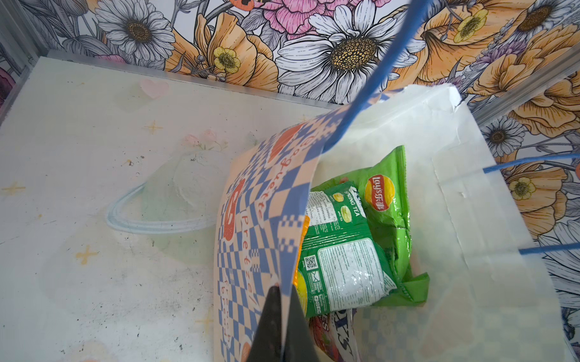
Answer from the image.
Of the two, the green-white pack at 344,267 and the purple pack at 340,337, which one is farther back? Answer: The purple pack.
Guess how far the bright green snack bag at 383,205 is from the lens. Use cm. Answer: 24.0 centimeters.
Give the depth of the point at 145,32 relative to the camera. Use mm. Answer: 404 millimeters.
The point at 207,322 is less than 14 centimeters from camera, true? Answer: No.
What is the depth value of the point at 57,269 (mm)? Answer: 269 millimeters.
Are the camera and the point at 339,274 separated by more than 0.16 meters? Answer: Yes.
